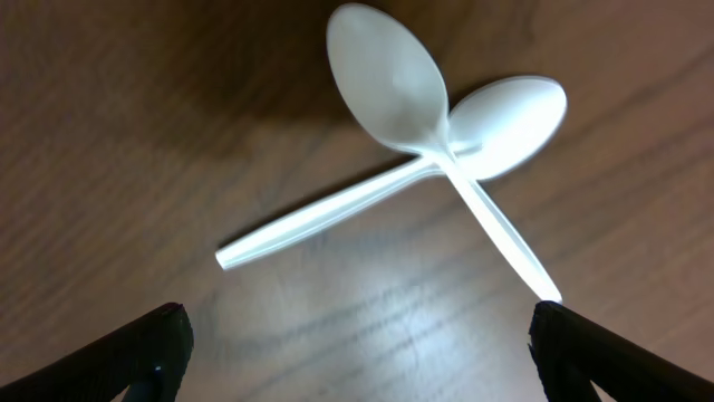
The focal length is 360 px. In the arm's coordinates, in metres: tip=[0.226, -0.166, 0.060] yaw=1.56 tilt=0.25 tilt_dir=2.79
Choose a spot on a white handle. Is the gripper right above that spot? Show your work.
White handle: pixel (328, 211)
Spot straight below the gripper: (340, 244)
Gap right in the image ≈ -0.005 m
Gap up in the image ≈ 0.015 m
Image right, in the arm's axes = (cos(yaw), sin(yaw)) = (cos(1.56), sin(1.56)) = (0.011, 1.000)
Image up, in the arm's axes = (-sin(yaw), cos(yaw)) = (-1.000, 0.011)
Move = gap right × image right + gap up × image up = -0.005 × (0.011, 1.000) + 0.015 × (-1.000, 0.011) = (-0.015, -0.005) m
Goal = tip + move = (0.226, -0.166) + (-0.015, -0.005) = (0.211, -0.171) m
Distance to move = √((-0.015)² + (-0.005)²) = 0.016 m
Lined up (within 0.02 m)? 0.016 < 0.02, so yes
